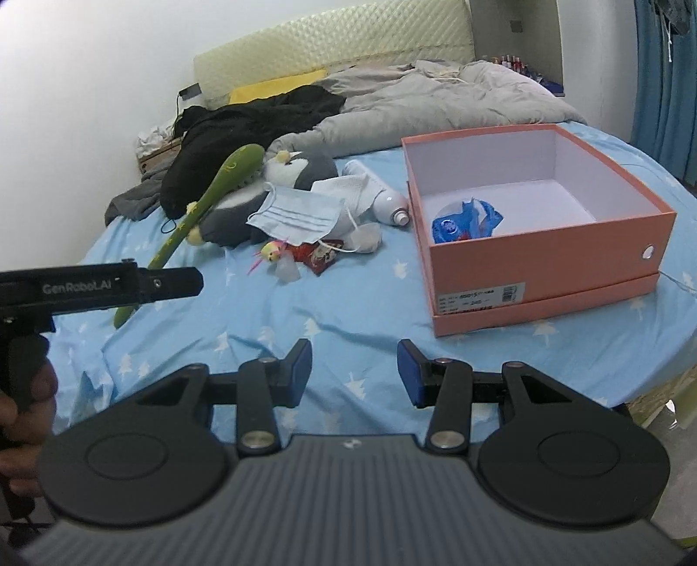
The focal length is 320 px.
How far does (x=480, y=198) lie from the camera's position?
1.788 feet

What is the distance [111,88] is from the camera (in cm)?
135.6

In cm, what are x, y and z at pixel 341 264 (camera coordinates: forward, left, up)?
(48.6, 1.9, 0.7)

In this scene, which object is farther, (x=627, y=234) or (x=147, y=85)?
(x=147, y=85)

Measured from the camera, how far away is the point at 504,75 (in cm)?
102.5

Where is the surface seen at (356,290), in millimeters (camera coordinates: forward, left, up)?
(433, -4, -28)

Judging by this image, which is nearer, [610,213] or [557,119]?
[610,213]

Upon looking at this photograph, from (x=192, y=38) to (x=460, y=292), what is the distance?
2.392 metres

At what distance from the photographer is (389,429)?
278 millimetres

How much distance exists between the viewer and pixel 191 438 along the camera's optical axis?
5.2 cm

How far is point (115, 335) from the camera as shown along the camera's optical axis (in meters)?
0.454

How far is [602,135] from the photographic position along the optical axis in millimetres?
672

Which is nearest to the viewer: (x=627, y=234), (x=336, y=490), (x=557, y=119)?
(x=336, y=490)

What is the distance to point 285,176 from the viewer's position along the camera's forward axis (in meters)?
0.581

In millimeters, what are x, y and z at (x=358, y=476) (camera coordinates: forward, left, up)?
(47, -1, -35)

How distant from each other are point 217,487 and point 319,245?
1.584ft

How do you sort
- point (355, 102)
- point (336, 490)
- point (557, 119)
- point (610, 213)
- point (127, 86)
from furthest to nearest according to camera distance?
1. point (127, 86)
2. point (355, 102)
3. point (557, 119)
4. point (610, 213)
5. point (336, 490)

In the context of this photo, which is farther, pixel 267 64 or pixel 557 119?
pixel 267 64

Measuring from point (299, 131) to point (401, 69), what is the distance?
86.5 centimetres

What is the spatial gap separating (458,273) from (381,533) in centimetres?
27.1

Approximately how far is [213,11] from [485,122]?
2.007 m

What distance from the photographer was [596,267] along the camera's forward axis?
272 millimetres

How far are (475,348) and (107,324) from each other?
638mm
